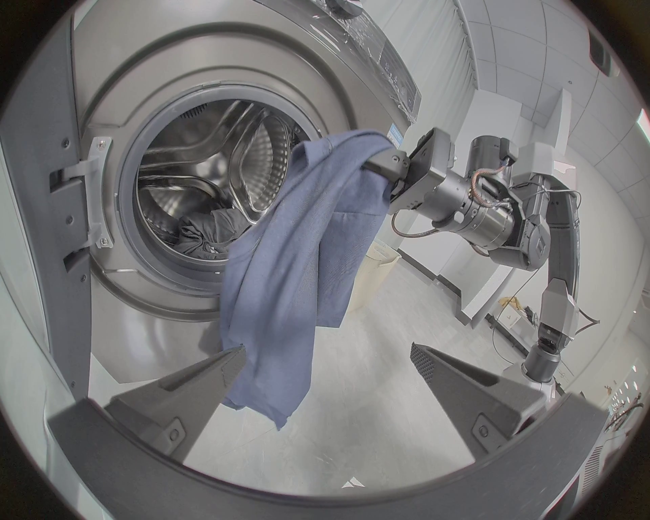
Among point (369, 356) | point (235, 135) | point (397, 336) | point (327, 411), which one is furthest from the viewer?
point (397, 336)

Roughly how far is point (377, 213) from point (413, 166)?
5.2 cm

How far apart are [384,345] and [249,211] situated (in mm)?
832

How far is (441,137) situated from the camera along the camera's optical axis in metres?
0.103

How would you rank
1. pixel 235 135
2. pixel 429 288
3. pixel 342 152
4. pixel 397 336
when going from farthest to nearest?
pixel 429 288
pixel 397 336
pixel 235 135
pixel 342 152

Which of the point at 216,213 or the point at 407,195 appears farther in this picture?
the point at 216,213

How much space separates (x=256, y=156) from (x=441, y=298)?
83.86 inches

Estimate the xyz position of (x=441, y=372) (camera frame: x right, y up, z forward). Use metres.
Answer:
(0.056, -0.054, 0.065)

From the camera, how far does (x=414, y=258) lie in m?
2.294

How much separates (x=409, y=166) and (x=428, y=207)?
0.042 meters

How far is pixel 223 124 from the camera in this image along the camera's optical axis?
0.328m

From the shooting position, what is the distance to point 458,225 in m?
0.146

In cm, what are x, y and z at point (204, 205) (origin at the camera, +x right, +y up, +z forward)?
(-33.7, 15.3, 42.5)

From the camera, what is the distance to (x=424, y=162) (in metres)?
0.112

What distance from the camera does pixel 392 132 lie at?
304 millimetres

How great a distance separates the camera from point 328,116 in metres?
0.222

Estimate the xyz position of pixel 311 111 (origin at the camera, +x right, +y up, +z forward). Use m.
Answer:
(-0.019, 0.211, 0.205)

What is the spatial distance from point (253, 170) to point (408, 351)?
1047 millimetres

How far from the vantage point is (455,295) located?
6.925 ft

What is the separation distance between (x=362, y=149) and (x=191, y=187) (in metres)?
0.464

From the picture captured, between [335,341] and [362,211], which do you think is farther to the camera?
[335,341]

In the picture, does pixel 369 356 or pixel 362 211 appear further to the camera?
pixel 369 356

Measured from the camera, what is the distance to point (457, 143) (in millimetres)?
1709
